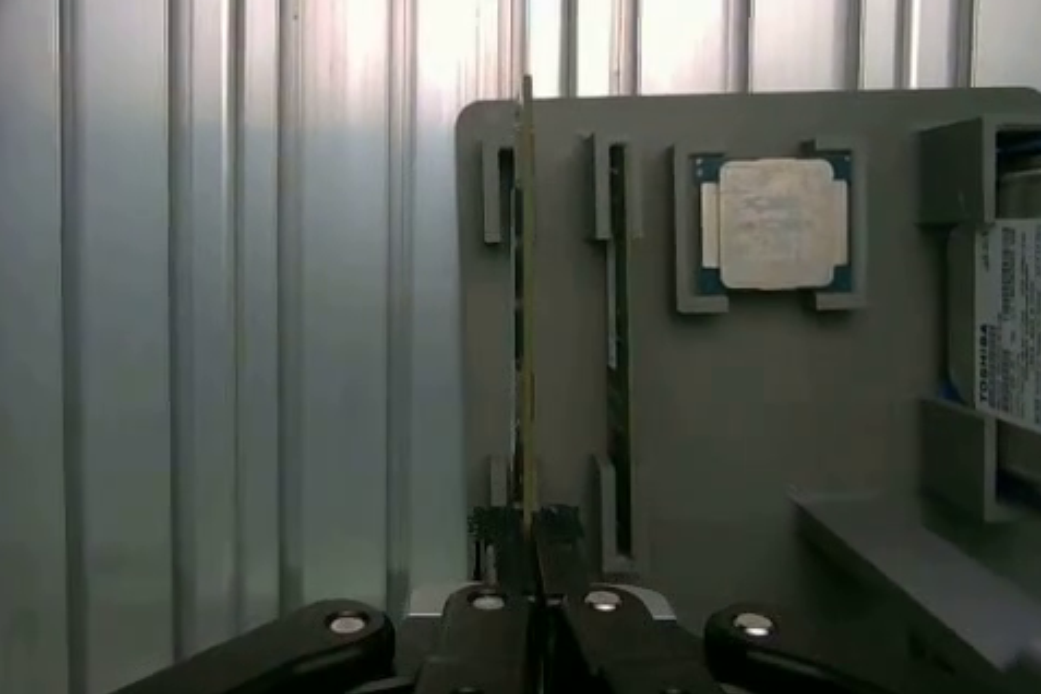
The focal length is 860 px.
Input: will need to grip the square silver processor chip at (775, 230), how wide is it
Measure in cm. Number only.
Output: 4.8
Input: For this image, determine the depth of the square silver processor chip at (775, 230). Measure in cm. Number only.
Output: 28.5
